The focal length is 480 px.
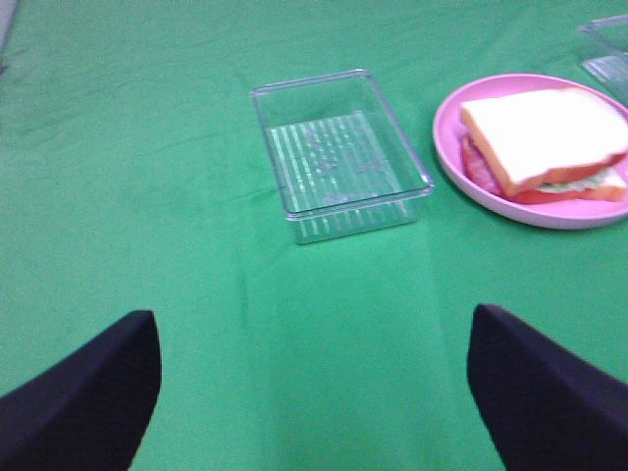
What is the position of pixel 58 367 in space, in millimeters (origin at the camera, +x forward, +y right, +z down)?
(90, -47, 28)

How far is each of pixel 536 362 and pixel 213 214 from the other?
0.408m

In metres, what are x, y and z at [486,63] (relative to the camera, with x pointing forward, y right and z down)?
(0.625, 0.223, -0.193)

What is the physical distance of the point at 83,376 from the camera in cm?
8.6

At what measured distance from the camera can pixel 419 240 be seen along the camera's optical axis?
444mm

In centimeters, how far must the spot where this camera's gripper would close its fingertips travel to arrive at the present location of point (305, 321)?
28.1

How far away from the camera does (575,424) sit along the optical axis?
78mm

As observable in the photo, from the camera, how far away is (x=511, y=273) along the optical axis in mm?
419

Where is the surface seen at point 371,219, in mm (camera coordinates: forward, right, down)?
(439, 54, 5)

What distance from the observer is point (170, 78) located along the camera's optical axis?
628 millimetres

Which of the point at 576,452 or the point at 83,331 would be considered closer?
the point at 576,452

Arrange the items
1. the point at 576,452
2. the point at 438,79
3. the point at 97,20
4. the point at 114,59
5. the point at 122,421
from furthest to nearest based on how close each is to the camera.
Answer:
the point at 97,20 → the point at 114,59 → the point at 438,79 → the point at 122,421 → the point at 576,452

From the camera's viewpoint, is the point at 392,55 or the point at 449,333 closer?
the point at 449,333

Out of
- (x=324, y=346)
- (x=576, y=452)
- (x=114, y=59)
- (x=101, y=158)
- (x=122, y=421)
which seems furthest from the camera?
(x=114, y=59)

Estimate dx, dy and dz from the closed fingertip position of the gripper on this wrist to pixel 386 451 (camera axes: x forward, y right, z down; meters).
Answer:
(0.210, 0.050, 0.130)

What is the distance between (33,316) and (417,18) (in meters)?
0.610

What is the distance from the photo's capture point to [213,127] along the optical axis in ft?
1.837

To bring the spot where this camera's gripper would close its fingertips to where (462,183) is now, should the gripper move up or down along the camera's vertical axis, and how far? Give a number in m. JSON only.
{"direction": "up", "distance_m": 0.061}

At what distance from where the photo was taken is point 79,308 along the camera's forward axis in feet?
1.349

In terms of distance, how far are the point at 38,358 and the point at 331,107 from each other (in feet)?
1.239

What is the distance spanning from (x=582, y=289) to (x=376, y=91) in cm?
27.2

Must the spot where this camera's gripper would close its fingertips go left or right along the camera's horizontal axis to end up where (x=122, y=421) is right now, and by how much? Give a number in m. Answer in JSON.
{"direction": "left", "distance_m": 0.038}

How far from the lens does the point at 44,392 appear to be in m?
0.080

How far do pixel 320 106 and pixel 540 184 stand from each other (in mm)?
246

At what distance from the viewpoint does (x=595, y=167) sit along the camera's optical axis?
0.435 meters

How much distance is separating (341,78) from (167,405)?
369mm
